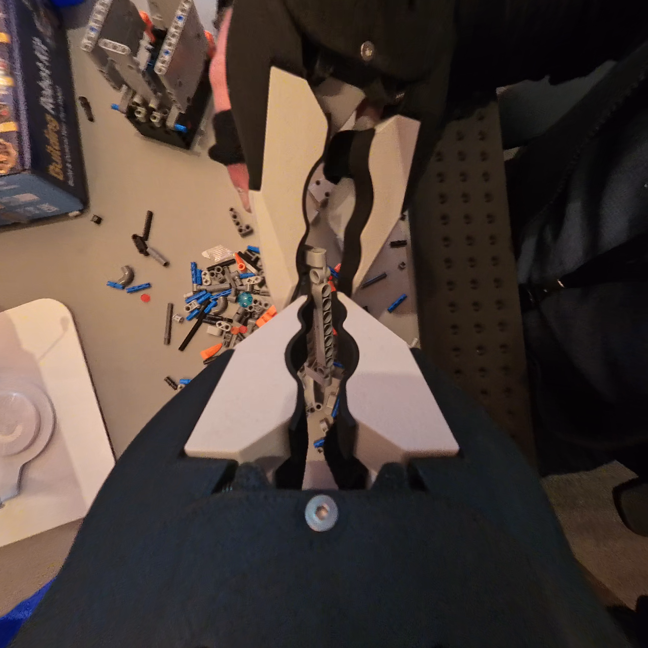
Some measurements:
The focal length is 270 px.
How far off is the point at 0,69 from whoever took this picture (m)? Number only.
0.239
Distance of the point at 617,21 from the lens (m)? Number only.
0.212
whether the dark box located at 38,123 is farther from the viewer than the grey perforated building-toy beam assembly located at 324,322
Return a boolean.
true
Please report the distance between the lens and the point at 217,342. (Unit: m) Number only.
0.286
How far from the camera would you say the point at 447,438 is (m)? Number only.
0.066
